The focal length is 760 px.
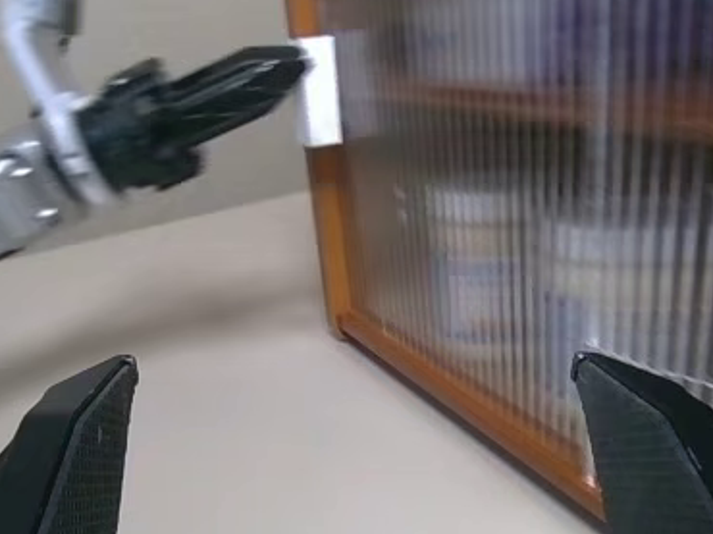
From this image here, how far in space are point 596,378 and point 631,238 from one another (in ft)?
0.586

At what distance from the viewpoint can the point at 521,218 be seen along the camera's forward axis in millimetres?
323

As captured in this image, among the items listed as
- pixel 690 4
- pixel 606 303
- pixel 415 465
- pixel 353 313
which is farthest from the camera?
pixel 353 313

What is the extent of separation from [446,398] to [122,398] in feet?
1.015

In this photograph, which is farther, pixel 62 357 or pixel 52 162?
pixel 62 357

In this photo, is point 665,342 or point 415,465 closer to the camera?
point 665,342

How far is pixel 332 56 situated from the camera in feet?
1.407

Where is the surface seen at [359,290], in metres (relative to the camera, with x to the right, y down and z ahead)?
(0.001, 0.015, 0.472)

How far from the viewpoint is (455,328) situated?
38.9 centimetres

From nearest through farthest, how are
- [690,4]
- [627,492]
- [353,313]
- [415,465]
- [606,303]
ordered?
[627,492] < [690,4] < [606,303] < [415,465] < [353,313]

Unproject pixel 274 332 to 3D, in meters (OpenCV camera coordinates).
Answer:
(-0.056, 0.045, 0.514)

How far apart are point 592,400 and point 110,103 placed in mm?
338

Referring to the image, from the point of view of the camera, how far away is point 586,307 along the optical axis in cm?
30.0

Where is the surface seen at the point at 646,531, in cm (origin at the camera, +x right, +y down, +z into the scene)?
(3.3, 3.0, 8.8)

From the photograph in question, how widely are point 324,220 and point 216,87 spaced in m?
0.113

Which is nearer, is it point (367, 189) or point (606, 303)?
point (606, 303)

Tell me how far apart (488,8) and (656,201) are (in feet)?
0.337

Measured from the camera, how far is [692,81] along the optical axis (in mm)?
239

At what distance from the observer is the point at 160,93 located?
0.390 meters

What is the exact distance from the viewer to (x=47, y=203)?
40.3cm

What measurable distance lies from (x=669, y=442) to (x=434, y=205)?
298 mm

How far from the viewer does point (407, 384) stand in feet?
1.431

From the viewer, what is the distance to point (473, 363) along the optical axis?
38.2 cm
